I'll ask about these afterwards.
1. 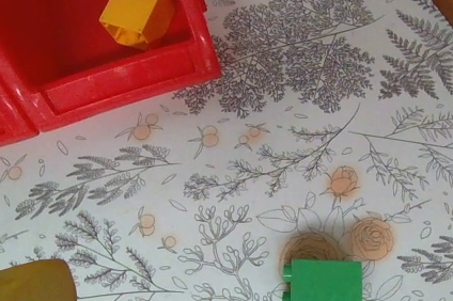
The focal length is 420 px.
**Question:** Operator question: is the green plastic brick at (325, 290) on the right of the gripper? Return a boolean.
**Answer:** True

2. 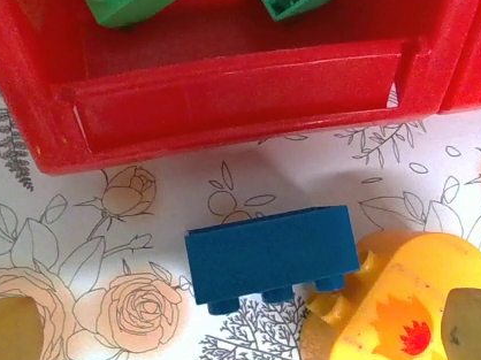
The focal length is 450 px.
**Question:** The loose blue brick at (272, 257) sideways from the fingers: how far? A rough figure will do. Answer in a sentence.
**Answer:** The sideways correction needed to align the end effector with the loose blue brick at (272, 257) is 9 millimeters right.

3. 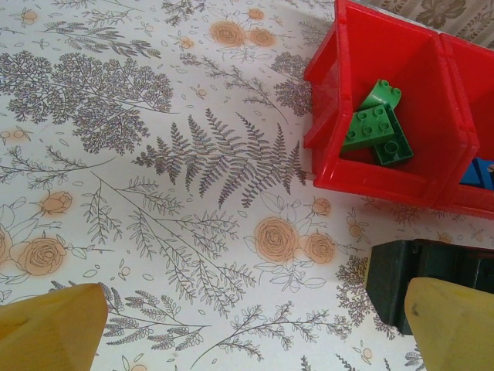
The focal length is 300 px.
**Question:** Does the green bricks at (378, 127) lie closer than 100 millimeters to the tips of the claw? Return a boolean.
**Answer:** False

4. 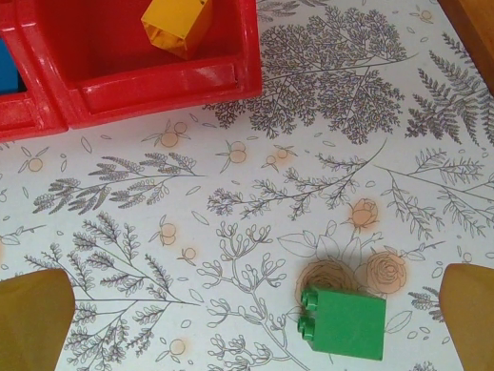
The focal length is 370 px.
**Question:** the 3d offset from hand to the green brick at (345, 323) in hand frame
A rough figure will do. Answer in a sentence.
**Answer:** Getting the fingertips onto the green brick at (345, 323) requires moving 50 millimeters right, 102 millimeters down and 72 millimeters forward.

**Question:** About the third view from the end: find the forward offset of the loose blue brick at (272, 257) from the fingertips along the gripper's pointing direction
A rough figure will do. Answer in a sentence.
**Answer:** The loose blue brick at (272, 257) lies ahead of the gripper tips, along the gripper axis, by 31 millimeters.

